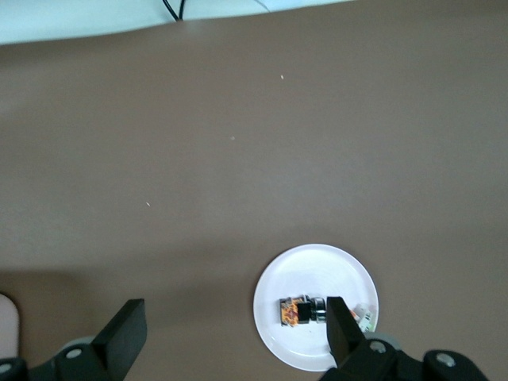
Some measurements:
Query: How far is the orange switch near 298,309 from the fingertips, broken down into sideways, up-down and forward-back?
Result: Move the gripper 75 millimeters to the right, 140 millimeters down and 259 millimeters forward.
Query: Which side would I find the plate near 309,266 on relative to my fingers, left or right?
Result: Right!
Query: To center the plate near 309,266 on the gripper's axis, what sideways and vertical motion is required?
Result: To line the gripper up with the plate near 309,266 in its own frame, it should move 97 millimeters to the right and 89 millimeters down.
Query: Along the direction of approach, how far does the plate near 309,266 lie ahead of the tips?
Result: Close to 297 millimeters.
